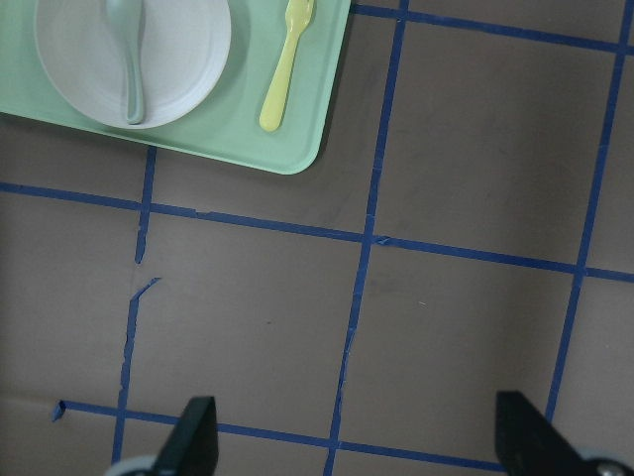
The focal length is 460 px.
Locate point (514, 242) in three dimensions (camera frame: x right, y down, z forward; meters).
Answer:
(0.215, 0.003, 0.504)

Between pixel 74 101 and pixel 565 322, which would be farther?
pixel 565 322

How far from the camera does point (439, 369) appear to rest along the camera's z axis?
52.0 cm

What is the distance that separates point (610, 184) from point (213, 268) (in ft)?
1.45

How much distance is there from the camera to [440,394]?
523 millimetres

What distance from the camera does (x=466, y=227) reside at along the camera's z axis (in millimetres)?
503

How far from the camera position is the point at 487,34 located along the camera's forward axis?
18.93 inches

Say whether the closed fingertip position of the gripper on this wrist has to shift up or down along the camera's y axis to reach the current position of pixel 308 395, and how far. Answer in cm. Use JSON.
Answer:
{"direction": "down", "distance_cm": 11.9}

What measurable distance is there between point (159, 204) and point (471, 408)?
1.368 feet

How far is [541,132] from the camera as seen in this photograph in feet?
1.61

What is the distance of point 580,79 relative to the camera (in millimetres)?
485

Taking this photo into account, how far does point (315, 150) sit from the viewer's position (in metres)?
0.49

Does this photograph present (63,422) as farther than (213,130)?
Yes

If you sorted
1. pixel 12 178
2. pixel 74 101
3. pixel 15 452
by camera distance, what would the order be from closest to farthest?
1. pixel 74 101
2. pixel 12 178
3. pixel 15 452

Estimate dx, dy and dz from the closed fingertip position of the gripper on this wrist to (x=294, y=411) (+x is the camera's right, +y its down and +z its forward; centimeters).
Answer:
(-3.9, 13.8, 36.6)

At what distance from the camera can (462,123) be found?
1.611 ft

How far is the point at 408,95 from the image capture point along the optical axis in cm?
48.8

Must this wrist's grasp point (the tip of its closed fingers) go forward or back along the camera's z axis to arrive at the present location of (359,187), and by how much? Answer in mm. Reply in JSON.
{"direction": "forward", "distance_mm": 338}

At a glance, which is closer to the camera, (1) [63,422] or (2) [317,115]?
(2) [317,115]

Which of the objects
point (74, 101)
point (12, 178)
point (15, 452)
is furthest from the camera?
point (15, 452)

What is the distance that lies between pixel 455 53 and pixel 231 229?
30.3 centimetres

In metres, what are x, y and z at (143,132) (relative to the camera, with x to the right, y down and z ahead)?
(-0.187, -0.114, 0.491)

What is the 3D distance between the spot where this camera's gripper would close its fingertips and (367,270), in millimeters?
351

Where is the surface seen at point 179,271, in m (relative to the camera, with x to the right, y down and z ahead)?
(-0.153, 0.035, 0.510)

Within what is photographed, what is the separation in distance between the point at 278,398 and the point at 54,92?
1.354 feet

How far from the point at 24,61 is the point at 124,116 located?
0.12 meters

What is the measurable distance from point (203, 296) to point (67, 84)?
0.852 feet
